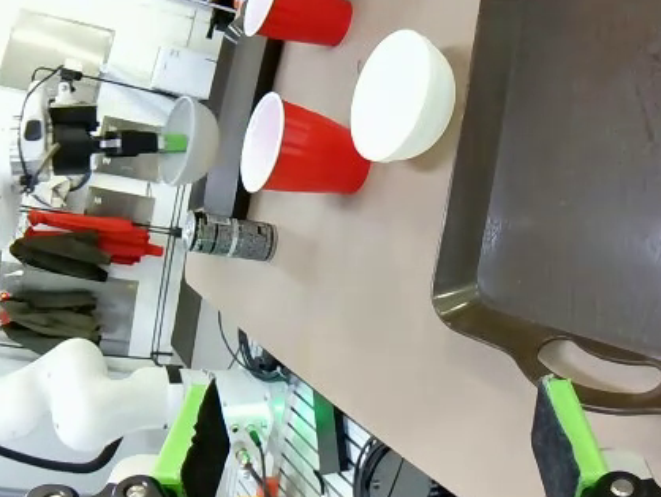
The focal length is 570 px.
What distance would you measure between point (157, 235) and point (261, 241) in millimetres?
3310

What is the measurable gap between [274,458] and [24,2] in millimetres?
3366

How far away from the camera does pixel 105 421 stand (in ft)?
2.86

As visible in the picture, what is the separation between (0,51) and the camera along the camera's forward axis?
3073 millimetres

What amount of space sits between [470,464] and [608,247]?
18.5cm

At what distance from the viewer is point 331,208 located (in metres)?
0.62

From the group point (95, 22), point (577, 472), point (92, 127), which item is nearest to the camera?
point (577, 472)

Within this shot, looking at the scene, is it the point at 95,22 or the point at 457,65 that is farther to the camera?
the point at 95,22

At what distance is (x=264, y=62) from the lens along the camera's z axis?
0.83m

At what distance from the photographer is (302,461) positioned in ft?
2.95

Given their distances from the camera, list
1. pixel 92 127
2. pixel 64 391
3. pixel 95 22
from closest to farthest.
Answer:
pixel 92 127, pixel 64 391, pixel 95 22

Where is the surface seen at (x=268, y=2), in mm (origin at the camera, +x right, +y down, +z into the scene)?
(-73, -274, 601)

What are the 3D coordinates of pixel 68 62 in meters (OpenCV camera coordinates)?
(-1.691, -1.166, 3.288)

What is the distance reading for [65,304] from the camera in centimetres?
368.3

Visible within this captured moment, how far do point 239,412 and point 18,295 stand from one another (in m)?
3.21

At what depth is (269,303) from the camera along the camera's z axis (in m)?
0.74

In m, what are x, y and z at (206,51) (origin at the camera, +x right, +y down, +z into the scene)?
(-0.845, -1.308, 3.638)

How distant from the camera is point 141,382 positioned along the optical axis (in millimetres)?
939

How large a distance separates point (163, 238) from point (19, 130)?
11.030ft

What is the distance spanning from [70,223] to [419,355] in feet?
11.43

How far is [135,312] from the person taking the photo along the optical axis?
12.996ft

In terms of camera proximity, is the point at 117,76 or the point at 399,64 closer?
the point at 399,64
